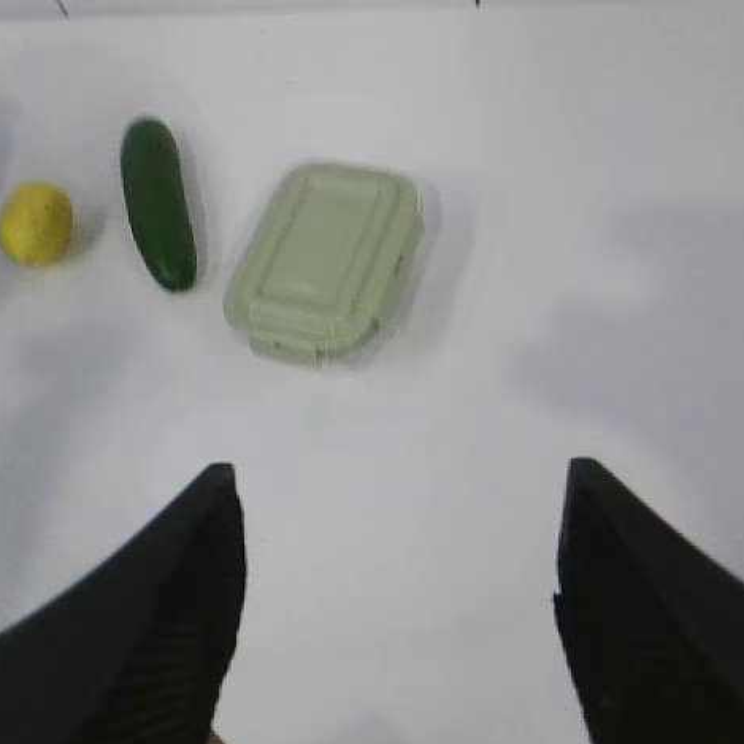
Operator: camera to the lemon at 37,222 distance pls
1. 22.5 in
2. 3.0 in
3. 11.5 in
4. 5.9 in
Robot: 1.
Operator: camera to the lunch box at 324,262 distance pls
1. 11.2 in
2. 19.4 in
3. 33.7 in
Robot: 2.
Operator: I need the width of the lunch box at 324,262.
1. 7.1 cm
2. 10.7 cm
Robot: 2.
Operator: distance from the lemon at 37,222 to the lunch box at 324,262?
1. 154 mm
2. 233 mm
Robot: 2.
